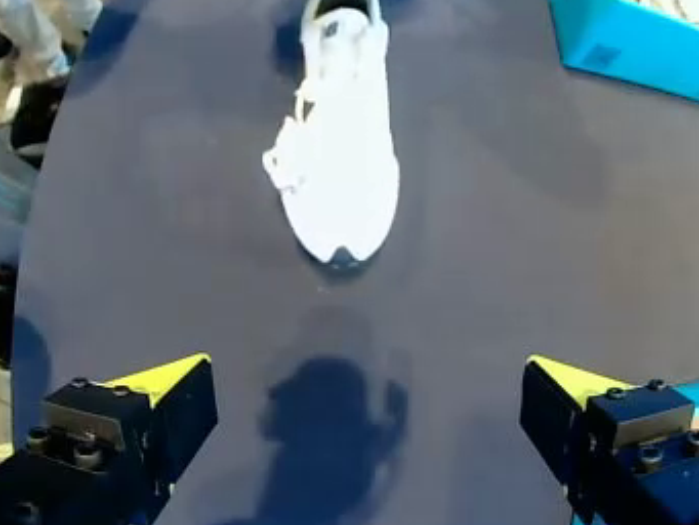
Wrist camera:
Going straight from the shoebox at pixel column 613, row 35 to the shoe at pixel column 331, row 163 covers 36.8 cm.
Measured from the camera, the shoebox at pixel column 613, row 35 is 42.4 cm away.
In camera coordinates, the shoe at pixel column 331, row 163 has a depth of 34.5 cm.
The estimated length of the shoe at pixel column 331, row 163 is 21.4 cm.
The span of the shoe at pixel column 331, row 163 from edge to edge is 9.9 cm.
